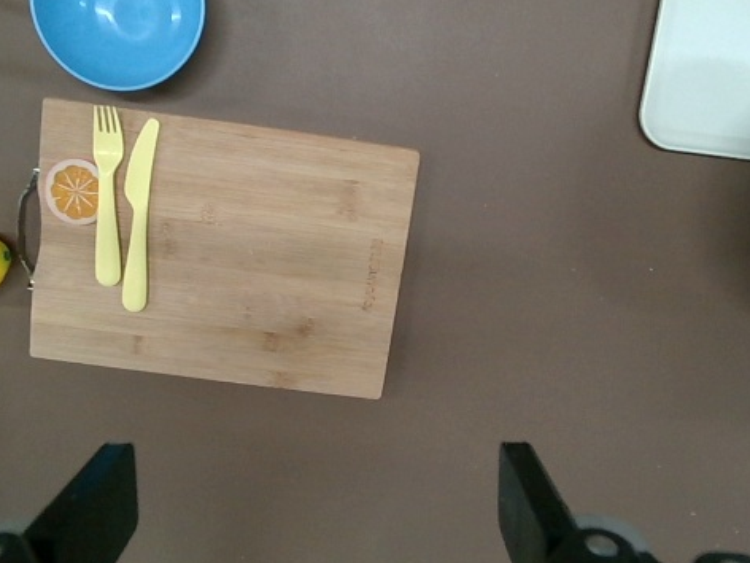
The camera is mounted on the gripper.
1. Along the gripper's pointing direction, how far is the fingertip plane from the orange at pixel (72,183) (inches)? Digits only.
14.8
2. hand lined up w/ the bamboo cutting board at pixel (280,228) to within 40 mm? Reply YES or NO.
NO
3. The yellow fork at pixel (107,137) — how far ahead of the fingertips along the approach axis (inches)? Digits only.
14.7
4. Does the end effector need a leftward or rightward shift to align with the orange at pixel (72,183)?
left
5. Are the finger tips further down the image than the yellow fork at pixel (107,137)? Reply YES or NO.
YES
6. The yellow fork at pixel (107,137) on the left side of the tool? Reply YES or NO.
YES
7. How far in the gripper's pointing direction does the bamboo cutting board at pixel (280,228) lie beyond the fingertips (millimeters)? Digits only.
390
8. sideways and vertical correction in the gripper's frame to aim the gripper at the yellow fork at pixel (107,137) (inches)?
left: 8.1 / up: 4.1
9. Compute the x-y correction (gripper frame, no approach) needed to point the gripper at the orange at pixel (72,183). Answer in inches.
left: 9.4 / up: 2.5
